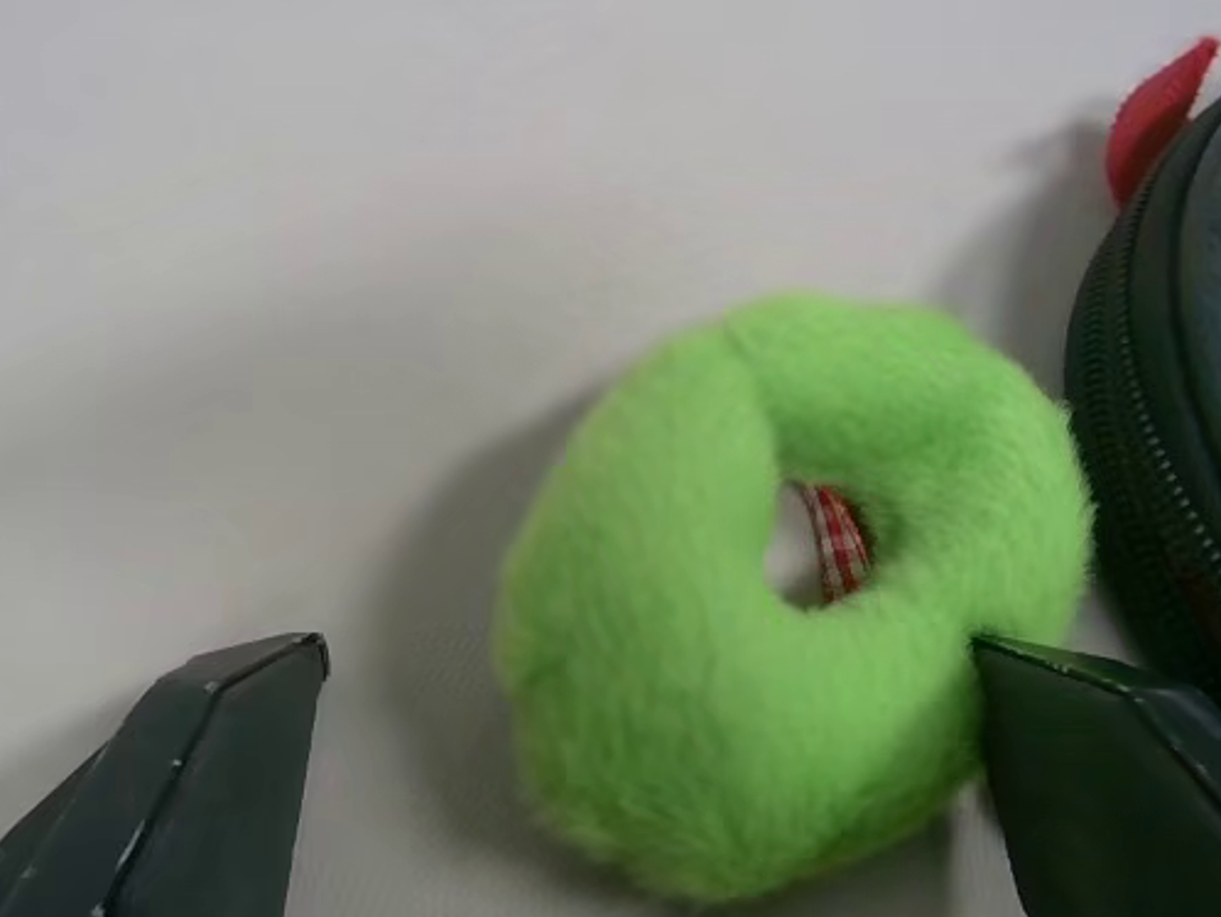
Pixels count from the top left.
sensor-to-green fuzzy charm at (726, 741) distance (centimeters) = 8.3
est. length of the green fuzzy charm at (726, 741) (centimeters) = 6.8
estimated width of the green fuzzy charm at (726, 741) (centimeters) = 4.8
